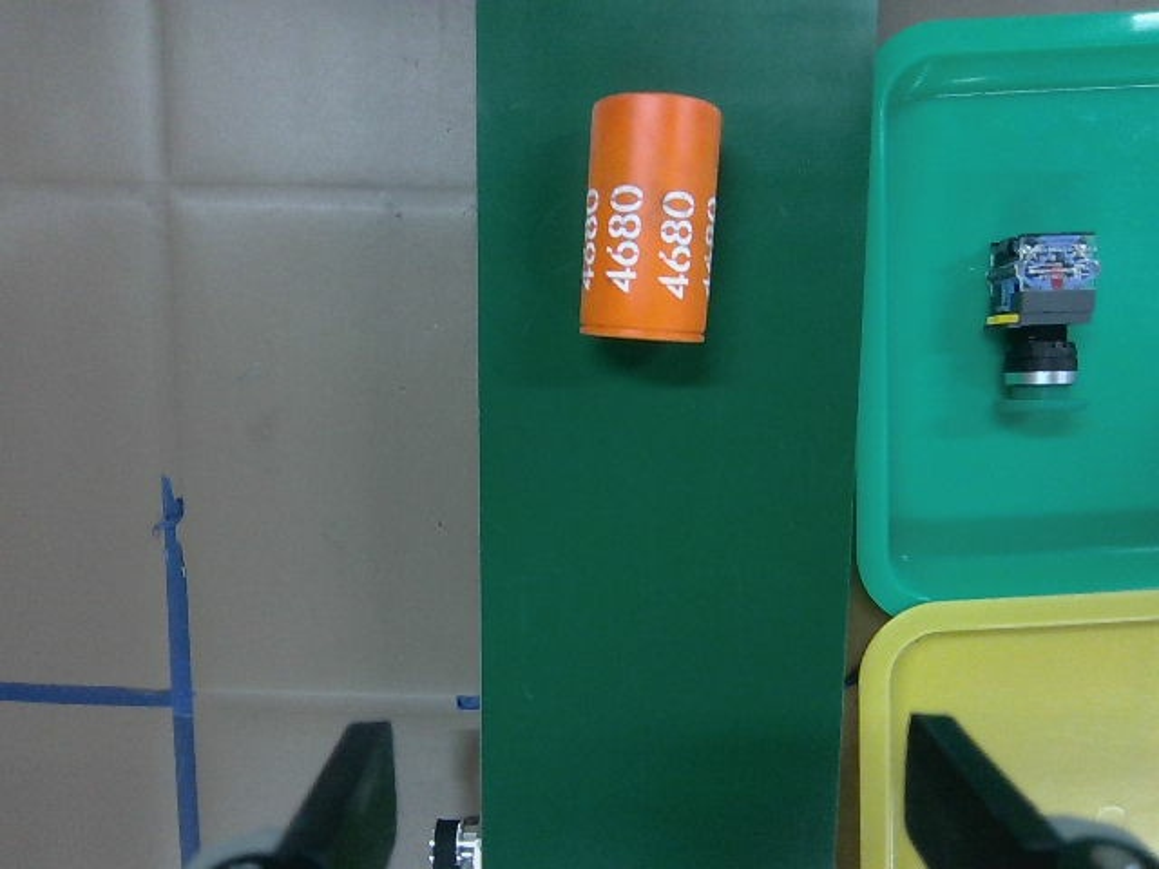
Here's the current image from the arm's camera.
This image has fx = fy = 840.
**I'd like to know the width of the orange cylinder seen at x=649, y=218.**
Approximately 1.8 in.

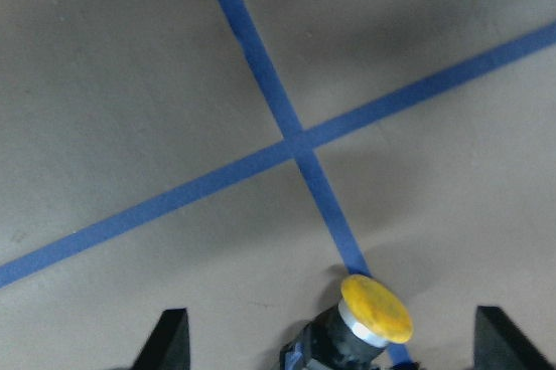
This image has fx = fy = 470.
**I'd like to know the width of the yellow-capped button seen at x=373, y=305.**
Approximately 1.5 in.

